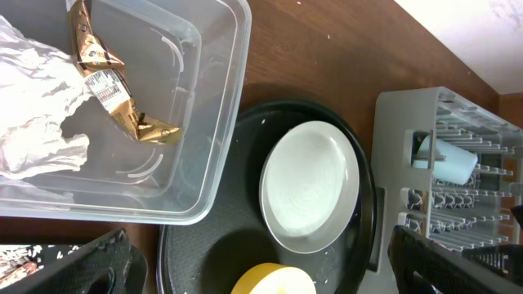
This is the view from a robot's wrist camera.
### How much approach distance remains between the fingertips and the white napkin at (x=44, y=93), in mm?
The along-axis distance from the fingertips to the white napkin at (x=44, y=93) works out to 129 mm.

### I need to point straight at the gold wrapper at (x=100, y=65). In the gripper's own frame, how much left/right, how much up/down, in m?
Aligning the claw with the gold wrapper at (x=100, y=65) in the gripper's frame takes 0.132 m left and 0.038 m up.

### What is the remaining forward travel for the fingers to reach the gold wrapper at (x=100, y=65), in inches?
Counting only the direction the gripper points, the gold wrapper at (x=100, y=65) is ahead of the jaw tips by 6.0 in.

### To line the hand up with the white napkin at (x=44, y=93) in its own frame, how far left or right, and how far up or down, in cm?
To center the white napkin at (x=44, y=93) on the tool axis, the gripper moves 16.7 cm left and 2.1 cm up.

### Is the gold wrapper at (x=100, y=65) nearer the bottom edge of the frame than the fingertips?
No.

